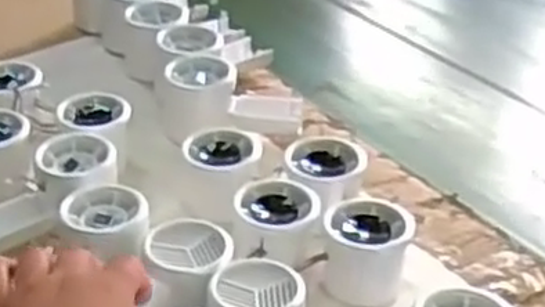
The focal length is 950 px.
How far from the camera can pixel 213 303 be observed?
555 millimetres

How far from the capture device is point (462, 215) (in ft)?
2.379

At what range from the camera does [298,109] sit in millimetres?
804

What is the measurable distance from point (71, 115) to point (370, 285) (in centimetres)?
26.9

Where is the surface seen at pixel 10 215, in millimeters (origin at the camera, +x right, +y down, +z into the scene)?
(-188, 44, 668)

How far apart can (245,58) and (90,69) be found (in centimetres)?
14.3

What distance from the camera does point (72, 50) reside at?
91.2cm

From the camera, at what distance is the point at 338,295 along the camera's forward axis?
0.638m

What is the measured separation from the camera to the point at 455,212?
725mm

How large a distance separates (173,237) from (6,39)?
51.1 cm

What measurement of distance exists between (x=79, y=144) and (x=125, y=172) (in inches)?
2.88

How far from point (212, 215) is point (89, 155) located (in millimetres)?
102

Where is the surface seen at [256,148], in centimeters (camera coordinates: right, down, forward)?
(-1.2, -0.3, 70.4)

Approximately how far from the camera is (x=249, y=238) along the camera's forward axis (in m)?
0.648

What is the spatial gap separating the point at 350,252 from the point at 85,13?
1.455 feet

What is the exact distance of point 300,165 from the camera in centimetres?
68.9

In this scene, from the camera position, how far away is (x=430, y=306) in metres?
0.554

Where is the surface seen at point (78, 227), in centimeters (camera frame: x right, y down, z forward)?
(-12.8, 4.8, 61.7)
